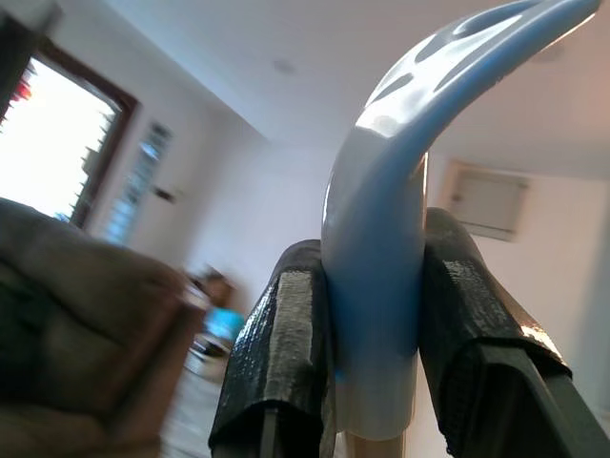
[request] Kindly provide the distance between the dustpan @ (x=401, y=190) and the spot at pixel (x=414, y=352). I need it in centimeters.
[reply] 3.9 cm
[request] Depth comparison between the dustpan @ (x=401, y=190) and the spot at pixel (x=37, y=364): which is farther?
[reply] the spot at pixel (x=37, y=364)
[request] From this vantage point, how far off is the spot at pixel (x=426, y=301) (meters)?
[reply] 0.070 m
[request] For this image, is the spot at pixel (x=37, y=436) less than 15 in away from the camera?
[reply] no
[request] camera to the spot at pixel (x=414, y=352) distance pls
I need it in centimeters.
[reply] 8.4 cm
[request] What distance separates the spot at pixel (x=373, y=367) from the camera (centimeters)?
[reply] 8.5 cm
